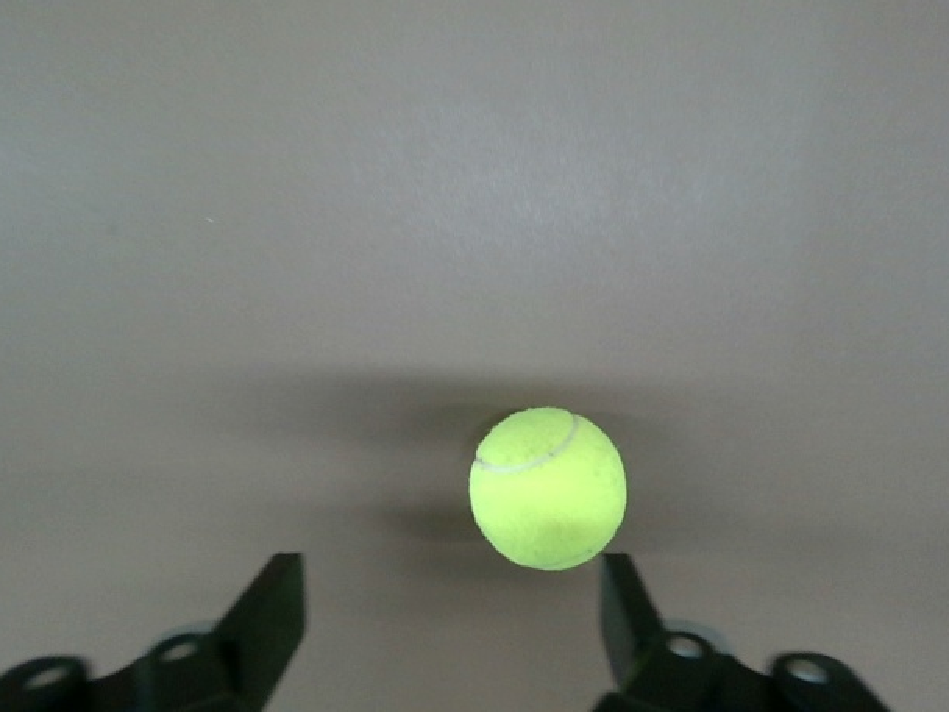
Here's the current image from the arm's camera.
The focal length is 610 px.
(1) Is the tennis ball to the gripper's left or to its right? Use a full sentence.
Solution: The lateral correction needed for the tennis ball is to the right.
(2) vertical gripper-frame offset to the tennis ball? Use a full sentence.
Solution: In the wrist view, the vertical jog that puts the tool tip in line with the tennis ball is 0.7 cm up.
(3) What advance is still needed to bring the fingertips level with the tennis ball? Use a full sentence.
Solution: The axial distance from the jaws to the tennis ball is 5.8 cm.
